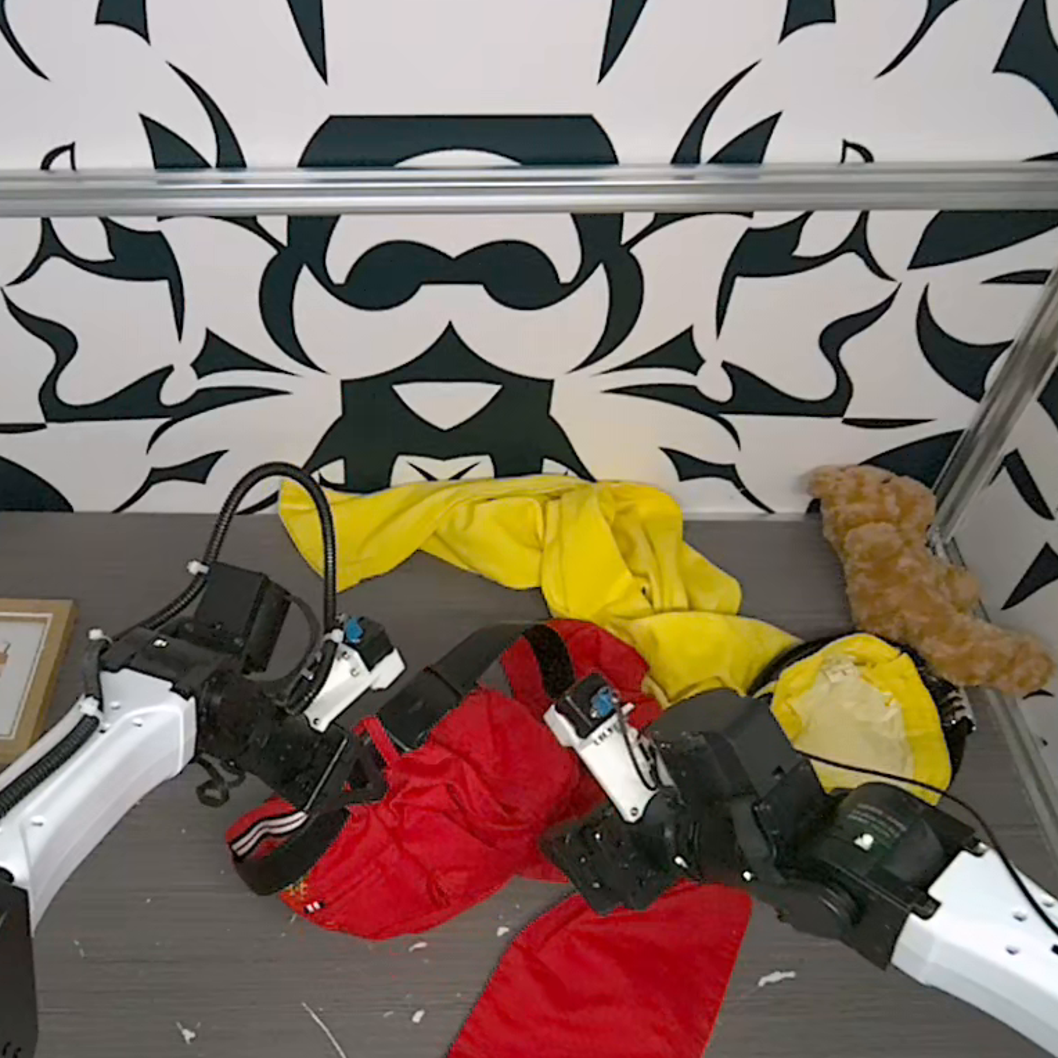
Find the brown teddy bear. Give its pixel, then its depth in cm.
(902, 582), 106.9 cm
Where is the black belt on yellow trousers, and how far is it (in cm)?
(960, 729), 102.0 cm
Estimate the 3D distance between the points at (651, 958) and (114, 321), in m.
0.80
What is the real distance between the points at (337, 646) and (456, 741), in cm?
16.4
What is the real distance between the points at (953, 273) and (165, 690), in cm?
88.8
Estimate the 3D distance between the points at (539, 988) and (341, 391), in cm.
64.1
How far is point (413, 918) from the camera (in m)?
0.87
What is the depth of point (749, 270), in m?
1.04
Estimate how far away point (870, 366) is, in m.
1.11
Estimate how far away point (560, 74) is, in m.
0.88
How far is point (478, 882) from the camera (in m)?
0.86
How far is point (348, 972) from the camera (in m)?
0.89
